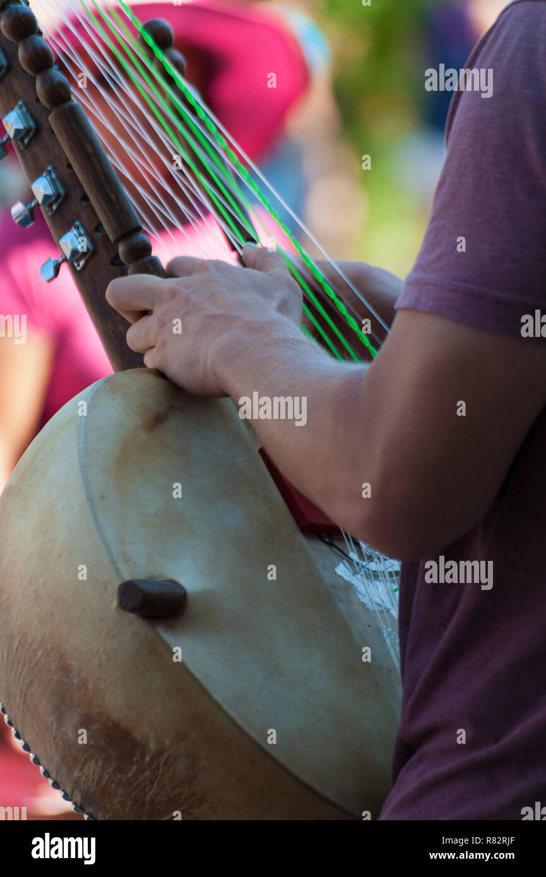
Work out how far pixel (421, 699) is from the tuning peg seen at (69, 253). Use a full sentence.
=> The Euclidean distance from pixel (421, 699) to the tuning peg seen at (69, 253) measures 0.345 metres.
Work out how far the metal tuning hardware seen at (41, 198) is from pixel (486, 647). Use a full sentence.
=> The Euclidean distance from the metal tuning hardware seen at (41, 198) to pixel (486, 647) measures 0.392 metres.
Work out how far pixel (391, 508) is from pixel (522, 169). Tell me briefly.
=> The Euclidean distance from pixel (391, 508) to pixel (522, 169) measures 0.159 metres.
depth from camera for pixel (391, 508)
Use a full sentence.
=> The estimated depth of pixel (391, 508) from the camera is 0.652 metres.
In this image, which is closer: pixel (486, 647) or the metal tuning hardware seen at (41, 198)? Use a full sentence.
=> Of pixel (486, 647) and the metal tuning hardware seen at (41, 198), the shallower in depth is pixel (486, 647).
Am I right that the tuning peg seen at (69, 253) is closer to the camera than pixel (522, 169), or not? True or false?
=> false
Give me the range from the camera to pixel (421, 699). Tell me briefly.
=> The distance between the lens and pixel (421, 699) is 0.705 metres.
